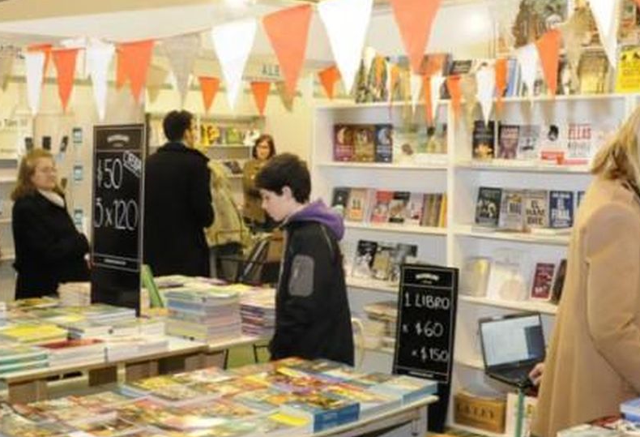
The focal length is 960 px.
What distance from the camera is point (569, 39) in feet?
16.7

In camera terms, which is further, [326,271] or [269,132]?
[269,132]

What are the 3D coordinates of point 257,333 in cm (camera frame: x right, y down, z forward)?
(-28, 51, 425)

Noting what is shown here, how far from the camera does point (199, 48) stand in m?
5.15

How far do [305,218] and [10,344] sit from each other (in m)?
1.24

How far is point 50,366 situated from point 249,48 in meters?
1.40

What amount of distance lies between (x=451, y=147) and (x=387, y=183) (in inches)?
30.7

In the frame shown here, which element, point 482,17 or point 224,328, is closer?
point 224,328

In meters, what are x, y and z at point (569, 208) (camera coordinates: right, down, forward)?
(1.36, -0.05, 5.30)

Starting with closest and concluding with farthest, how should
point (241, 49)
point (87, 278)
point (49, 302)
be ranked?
point (241, 49), point (49, 302), point (87, 278)

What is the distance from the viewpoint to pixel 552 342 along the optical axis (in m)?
2.76

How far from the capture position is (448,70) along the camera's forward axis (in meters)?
5.61

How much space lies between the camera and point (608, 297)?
8.17 feet

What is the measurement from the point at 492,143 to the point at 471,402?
1.48 metres

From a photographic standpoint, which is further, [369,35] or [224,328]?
[369,35]

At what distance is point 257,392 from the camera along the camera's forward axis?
9.82 feet

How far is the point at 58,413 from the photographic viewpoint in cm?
278

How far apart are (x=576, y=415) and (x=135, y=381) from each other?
164cm

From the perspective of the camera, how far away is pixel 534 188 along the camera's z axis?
5.51 meters

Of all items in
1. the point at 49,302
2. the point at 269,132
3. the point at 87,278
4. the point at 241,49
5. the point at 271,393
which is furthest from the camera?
the point at 269,132

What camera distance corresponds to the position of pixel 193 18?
18.8ft

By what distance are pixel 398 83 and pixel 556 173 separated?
1.09m

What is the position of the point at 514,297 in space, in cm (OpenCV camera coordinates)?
(110, 45, 546)
